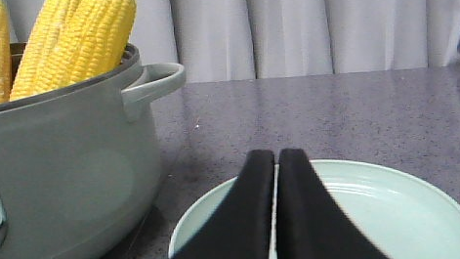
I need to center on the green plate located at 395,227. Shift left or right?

right

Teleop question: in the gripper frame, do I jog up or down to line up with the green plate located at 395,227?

down

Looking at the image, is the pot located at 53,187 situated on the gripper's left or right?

left

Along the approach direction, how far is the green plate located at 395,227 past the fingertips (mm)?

~183 mm

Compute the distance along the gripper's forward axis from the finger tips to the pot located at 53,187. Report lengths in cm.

~14.8 cm

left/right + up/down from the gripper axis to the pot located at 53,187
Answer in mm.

134 mm left, then 105 mm down

